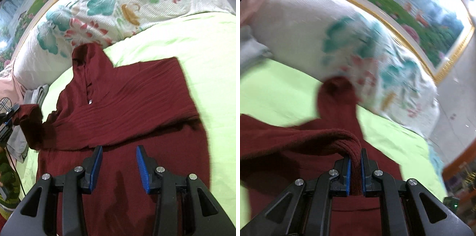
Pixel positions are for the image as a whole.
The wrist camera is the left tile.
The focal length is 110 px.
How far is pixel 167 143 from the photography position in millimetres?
124

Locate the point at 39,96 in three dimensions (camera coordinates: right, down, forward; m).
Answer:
(-0.481, -0.132, 0.551)

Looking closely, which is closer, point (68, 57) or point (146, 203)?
point (146, 203)

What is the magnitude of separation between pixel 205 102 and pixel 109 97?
0.196 metres

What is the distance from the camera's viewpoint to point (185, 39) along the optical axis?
219 mm

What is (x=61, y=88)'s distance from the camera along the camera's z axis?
485 millimetres

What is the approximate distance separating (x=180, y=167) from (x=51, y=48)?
26.29 inches

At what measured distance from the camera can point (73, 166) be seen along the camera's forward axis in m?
0.197

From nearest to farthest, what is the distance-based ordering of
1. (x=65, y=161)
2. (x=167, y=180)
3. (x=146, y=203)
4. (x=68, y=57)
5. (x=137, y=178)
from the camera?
(x=167, y=180) < (x=146, y=203) < (x=137, y=178) < (x=65, y=161) < (x=68, y=57)

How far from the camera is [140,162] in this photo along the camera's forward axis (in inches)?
3.73

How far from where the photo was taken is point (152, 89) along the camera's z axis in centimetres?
18.7

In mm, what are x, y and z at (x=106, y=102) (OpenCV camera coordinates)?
(-26, -36, 250)

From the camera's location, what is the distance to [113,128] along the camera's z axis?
0.192 metres

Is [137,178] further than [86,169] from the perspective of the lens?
Yes

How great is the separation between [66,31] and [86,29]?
96 millimetres

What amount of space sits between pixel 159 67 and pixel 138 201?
0.790ft

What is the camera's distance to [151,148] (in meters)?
0.134

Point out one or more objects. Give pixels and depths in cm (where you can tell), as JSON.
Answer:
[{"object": "smooth lime-green sheet", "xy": [220, 73]}, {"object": "ribbed dark-red knit sweater", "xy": [129, 112], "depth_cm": 19.0}]
